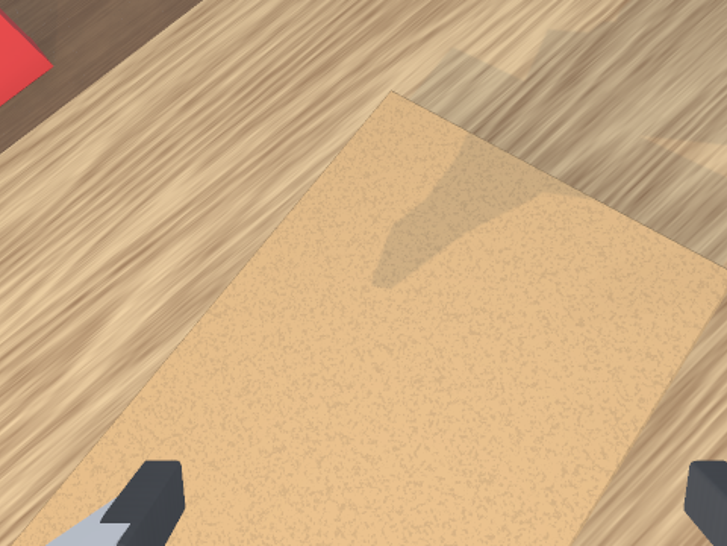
range to the box at <414, 358>	0.158 metres
the spot at pixel <721, 88> distance from viewpoint	0.198 metres
nearer the camera, the spot at pixel <70, 147> or the spot at pixel <558, 542>	the spot at pixel <558, 542>
range to the spot at pixel <46, 108>	1.166 metres
spatial distance the spot at pixel <558, 542> to the box at <414, 358>	0.061 metres
the spot at pixel <452, 52> distance to camera	0.225 metres
the spot at pixel <567, 349> depth (from camera)	0.151 metres
depth at the spot at pixel <8, 301>	0.222 metres
